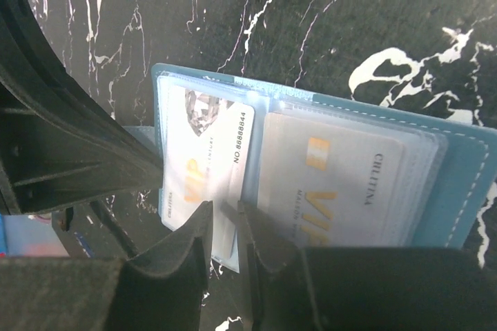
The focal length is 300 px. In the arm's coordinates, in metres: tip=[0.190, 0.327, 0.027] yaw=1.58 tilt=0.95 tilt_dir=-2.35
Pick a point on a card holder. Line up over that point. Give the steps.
Card holder: at (472, 146)
Where the gripper would land: (231, 204)
Gap right in the picture ~ 0.090 m
Gap up in the picture ~ 0.040 m
Picture right, in the arm's axes = (cos(yaw), sin(yaw)) = (cos(1.58), sin(1.58)) = (-0.009, 1.000)
Picture up, in the arm's axes = (-sin(yaw), cos(yaw)) = (-1.000, -0.009)
Move = gap right * picture right + gap up * picture up = 0.090 * (-0.009, 1.000) + 0.040 * (-1.000, -0.009) = (-0.041, 0.090) m
Goal = tip + move = (0.190, 0.327) + (-0.041, 0.090) = (0.149, 0.417) m
Distance to move = sqrt((-0.041)**2 + 0.090**2) = 0.099 m
Lined up before moving (within 0.02 m)? 0.099 >= 0.02, so no
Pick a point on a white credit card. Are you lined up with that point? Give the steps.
White credit card: at (208, 120)
Where the gripper would land: (231, 204)
Gap right in the picture ~ -0.013 m
Gap up in the picture ~ 0.041 m
Picture right, in the arm's axes = (cos(yaw), sin(yaw)) = (cos(1.58), sin(1.58)) = (-0.009, 1.000)
Picture up, in the arm's axes = (-sin(yaw), cos(yaw)) = (-1.000, -0.009)
Move = gap right * picture right + gap up * picture up = -0.013 * (-0.009, 1.000) + 0.041 * (-1.000, -0.009) = (-0.041, -0.013) m
Goal = tip + move = (0.190, 0.327) + (-0.041, -0.013) = (0.149, 0.314) m
Distance to move = sqrt((-0.041)**2 + (-0.013)**2) = 0.043 m
Lined up (within 0.02 m)? 0.043 >= 0.02, so no
